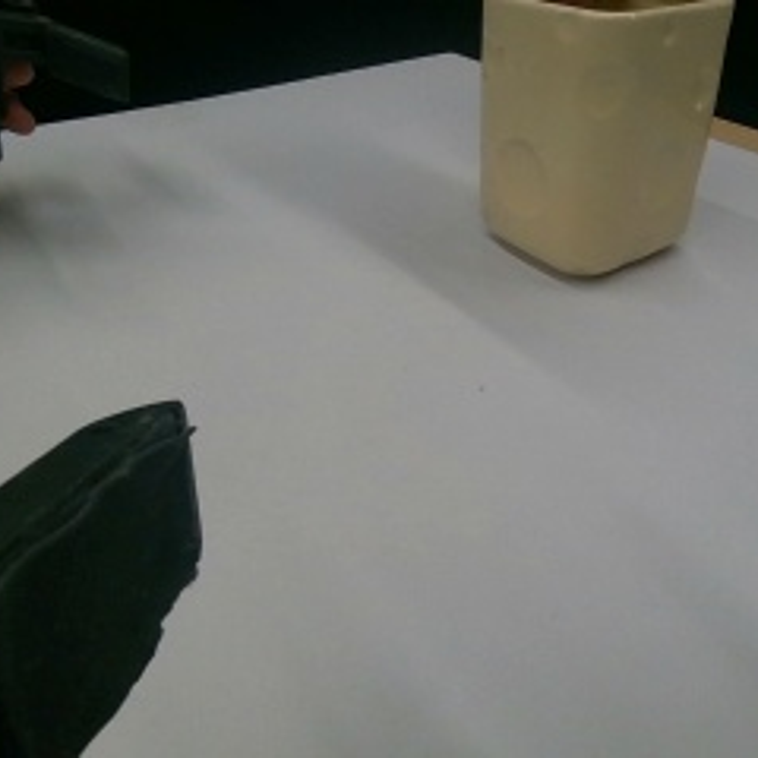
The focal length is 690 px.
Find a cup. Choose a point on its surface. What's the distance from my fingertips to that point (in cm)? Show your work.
Where the fingertips would meet: pixel (523, 418), depth ≈ 11.2 cm
Cup: pixel (598, 127), depth ≈ 26.4 cm
Forward = object depth − fingertip depth = 26.4 − 11.2 = 15.2 cm
Right of the fingertips ≈ 4.1 cm
Down from the fingertips ≈ -10.3 cm
Straight-line distance = √(forward² + right² + down²) = √(15.2² + 4.1² + (-10.3)²) = 18.8 cm
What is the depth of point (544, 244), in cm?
30.5
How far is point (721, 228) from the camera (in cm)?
35.6
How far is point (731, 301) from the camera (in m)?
0.298
